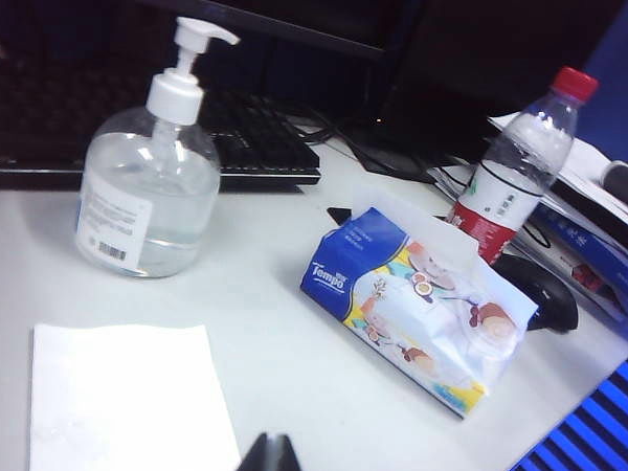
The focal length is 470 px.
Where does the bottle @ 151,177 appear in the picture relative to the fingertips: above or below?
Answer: above
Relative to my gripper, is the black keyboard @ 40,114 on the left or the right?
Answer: left
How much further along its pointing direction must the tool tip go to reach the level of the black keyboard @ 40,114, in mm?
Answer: 310 millimetres
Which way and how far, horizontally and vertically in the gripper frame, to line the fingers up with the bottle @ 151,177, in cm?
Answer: 9.5 centimetres left; 2.1 centimetres down
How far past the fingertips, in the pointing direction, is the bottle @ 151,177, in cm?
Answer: 20.9 centimetres
